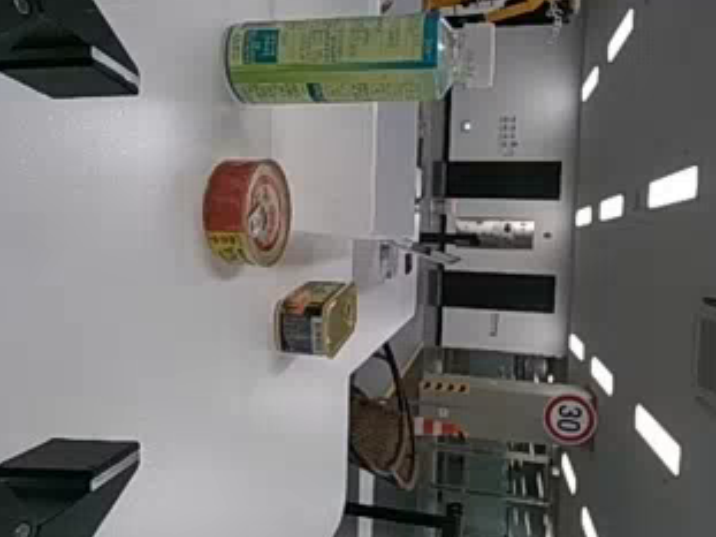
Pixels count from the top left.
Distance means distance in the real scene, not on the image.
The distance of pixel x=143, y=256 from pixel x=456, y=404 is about 575 centimetres.
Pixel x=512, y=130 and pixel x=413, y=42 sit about 698 centimetres from each other.
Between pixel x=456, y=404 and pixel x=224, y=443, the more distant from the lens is pixel x=456, y=404.
